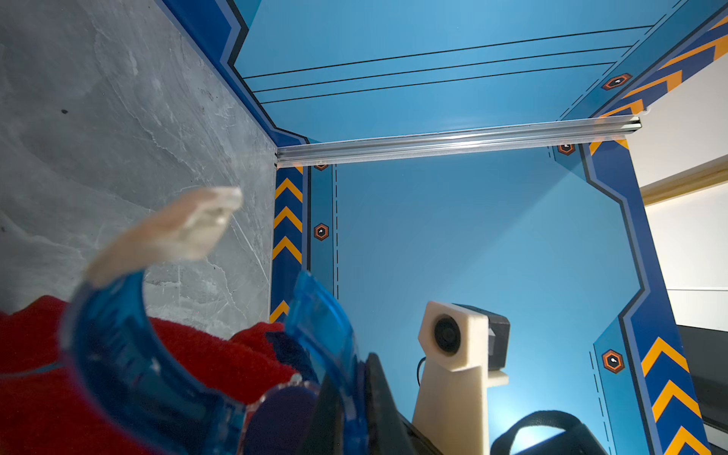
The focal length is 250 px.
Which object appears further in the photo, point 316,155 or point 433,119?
point 316,155

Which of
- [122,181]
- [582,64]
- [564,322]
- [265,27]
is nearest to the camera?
[122,181]

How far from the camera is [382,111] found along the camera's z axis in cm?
62.2

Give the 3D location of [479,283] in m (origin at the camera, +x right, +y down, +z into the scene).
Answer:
(0.312, 0.142, 0.646)

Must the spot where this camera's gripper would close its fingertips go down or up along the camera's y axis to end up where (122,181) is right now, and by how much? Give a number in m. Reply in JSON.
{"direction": "up", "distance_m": 0.093}

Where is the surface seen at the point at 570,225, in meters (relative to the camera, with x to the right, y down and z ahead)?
(0.546, 0.005, 0.649)

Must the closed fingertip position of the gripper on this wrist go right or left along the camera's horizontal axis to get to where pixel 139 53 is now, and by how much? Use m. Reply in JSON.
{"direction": "left", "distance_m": 0.257}

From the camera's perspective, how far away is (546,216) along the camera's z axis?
0.66 m

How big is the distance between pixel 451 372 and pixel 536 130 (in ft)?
2.45

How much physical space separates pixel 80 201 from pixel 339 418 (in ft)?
1.01

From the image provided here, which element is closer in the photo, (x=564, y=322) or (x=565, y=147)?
(x=564, y=322)

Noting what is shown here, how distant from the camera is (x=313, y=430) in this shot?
0.203ft

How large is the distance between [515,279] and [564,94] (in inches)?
16.30

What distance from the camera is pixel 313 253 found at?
0.71 metres

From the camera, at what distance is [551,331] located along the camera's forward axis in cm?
60.5

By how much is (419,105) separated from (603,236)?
1.812 feet

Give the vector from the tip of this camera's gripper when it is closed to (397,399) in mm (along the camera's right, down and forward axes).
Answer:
(99, 347, 519)

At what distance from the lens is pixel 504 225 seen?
2.189 feet

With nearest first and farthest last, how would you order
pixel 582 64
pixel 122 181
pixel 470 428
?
pixel 470 428
pixel 122 181
pixel 582 64

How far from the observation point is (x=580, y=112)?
64.0 cm

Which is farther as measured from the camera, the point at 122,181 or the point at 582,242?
the point at 582,242

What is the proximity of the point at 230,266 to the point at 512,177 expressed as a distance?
28.20 inches

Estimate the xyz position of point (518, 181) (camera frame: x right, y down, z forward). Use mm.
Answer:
(437, -107, 687)

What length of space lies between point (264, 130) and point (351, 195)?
28.3 centimetres

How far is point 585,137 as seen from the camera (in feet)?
2.21

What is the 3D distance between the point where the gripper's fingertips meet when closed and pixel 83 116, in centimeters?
33.1

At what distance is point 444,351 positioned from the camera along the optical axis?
15.8 centimetres
